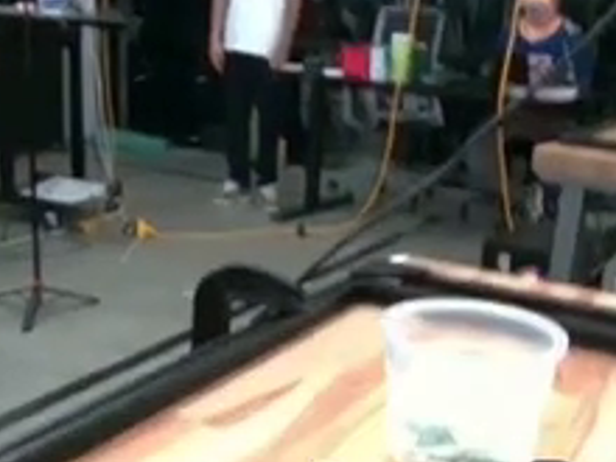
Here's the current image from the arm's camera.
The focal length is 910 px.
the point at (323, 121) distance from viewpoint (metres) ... 4.42
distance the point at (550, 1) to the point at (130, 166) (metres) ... 2.75
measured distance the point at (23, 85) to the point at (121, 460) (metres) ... 3.32
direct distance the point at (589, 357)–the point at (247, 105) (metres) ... 3.92
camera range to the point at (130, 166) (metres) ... 5.37
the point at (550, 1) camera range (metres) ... 3.46
